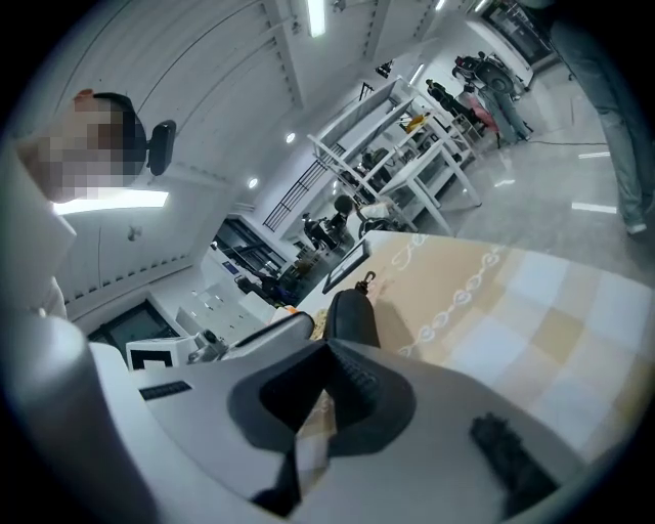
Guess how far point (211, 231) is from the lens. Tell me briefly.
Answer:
Roughly 2.52 meters.
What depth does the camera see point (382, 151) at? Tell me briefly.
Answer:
I'd estimate 1.91 meters.
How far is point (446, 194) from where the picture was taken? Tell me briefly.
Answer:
The depth is 1.74 meters.
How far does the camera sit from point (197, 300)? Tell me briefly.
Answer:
Around 1.86 meters.
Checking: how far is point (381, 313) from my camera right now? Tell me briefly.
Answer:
0.21 meters from the camera.
